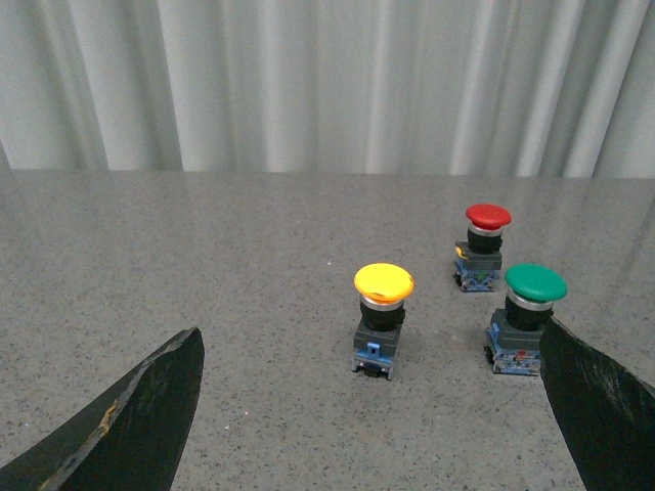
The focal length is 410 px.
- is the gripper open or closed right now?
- it's open
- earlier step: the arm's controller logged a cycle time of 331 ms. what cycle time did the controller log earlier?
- the controller logged a cycle time of 331 ms.
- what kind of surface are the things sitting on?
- a speckled grey-brown surface
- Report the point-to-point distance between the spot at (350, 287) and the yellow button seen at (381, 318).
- 0.118 meters
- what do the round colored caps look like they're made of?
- plastic, by the look of it
